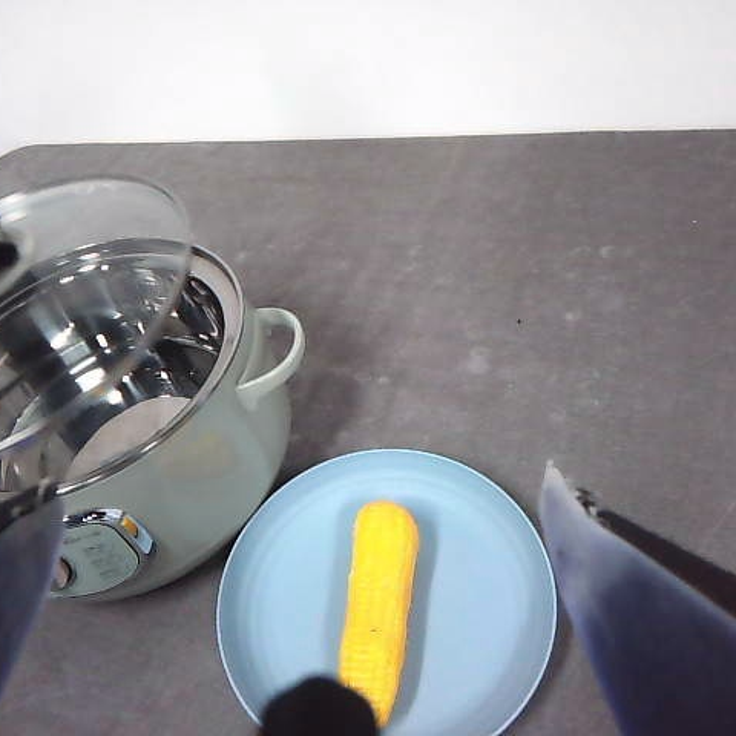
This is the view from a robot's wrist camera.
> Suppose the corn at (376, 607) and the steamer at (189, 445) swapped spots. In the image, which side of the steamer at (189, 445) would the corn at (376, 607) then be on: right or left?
left
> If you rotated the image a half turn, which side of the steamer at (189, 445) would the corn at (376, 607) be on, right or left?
left
